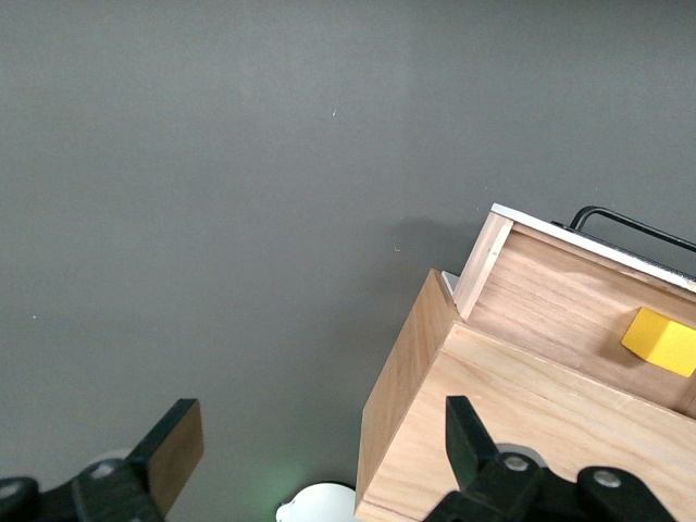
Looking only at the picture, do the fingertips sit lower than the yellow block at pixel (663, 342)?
Yes.
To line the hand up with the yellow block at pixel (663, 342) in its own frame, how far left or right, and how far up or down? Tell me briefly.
It's 33.0 cm to the right and 3.9 cm down.
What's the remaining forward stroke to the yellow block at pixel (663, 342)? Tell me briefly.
26.2 cm or so.
